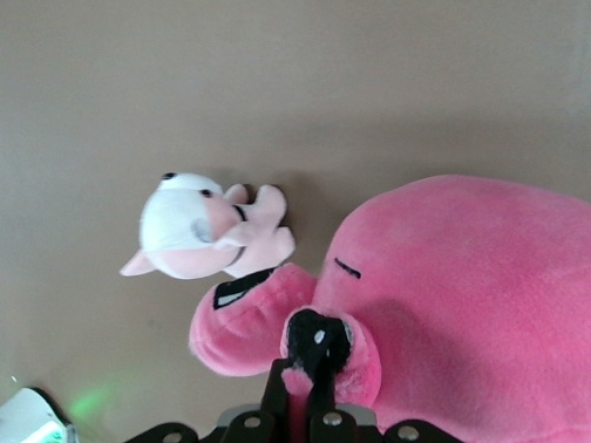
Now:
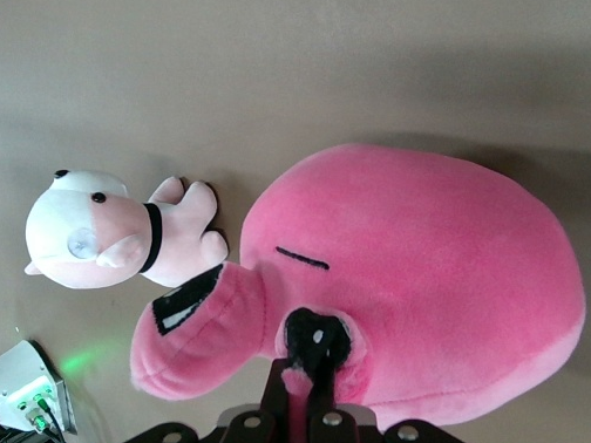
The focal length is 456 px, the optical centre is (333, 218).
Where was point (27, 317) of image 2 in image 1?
[30, 361]
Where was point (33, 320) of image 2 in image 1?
[38, 363]
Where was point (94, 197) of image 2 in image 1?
[203, 193]
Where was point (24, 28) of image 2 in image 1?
[65, 66]
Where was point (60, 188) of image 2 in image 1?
[172, 187]
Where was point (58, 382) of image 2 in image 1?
[67, 427]
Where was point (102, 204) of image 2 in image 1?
[210, 199]
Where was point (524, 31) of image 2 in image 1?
[561, 37]
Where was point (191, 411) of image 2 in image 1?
hidden
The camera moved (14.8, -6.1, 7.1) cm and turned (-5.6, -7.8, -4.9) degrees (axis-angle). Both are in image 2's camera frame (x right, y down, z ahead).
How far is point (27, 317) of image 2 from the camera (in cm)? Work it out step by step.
Match in image 1: (30, 361)
Lens distortion: small
Without the rotation = (30, 361) rotated by (5.6, 7.8, 4.9) degrees = (110, 283)
Parallax in x = 110 − 27 = 83 px
Pixels from centre = 110 − 333 = -223 px
Depth = (focal length × move right − pixels from centre × move ahead) / parallax = (456 × 14.8 − (-223) × 7.1) / 83 = (6748.8 − (-1583.3)) / 83 = 8332.1 / 83 = 100.4 cm
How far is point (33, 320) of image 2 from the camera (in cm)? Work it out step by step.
Match in image 1: (38, 363)
Lens distortion: small
Without the rotation = (38, 363) rotated by (5.6, 7.8, 4.9) degrees = (116, 286)
Parallax in x = 116 − 33 = 83 px
Pixels from centre = 116 − 333 = -217 px
Depth = (focal length × move right − pixels from centre × move ahead) / parallax = (456 × 14.8 − (-217) × 7.1) / 83 = (6748.8 − (-1540.7)) / 83 = 8289.5 / 83 = 99.9 cm
